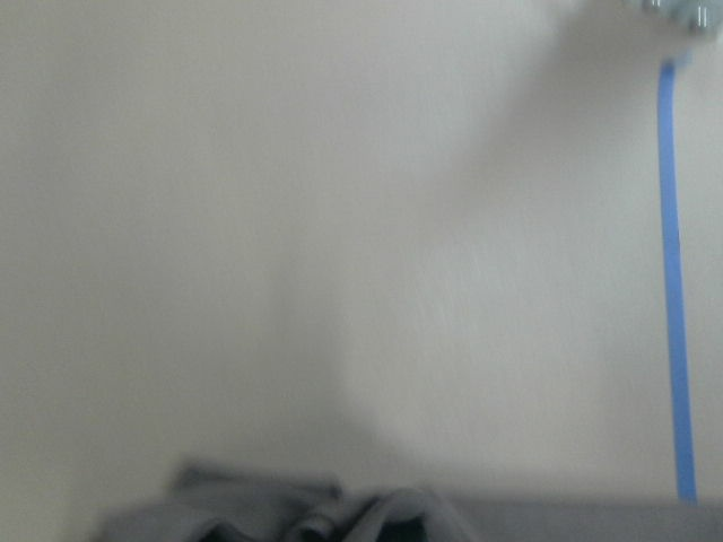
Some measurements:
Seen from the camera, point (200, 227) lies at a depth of 8 inches.
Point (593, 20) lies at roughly 12 inches from the camera.
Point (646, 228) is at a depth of 11 inches.
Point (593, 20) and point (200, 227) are 10 inches apart.
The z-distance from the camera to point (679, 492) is 9 inches.
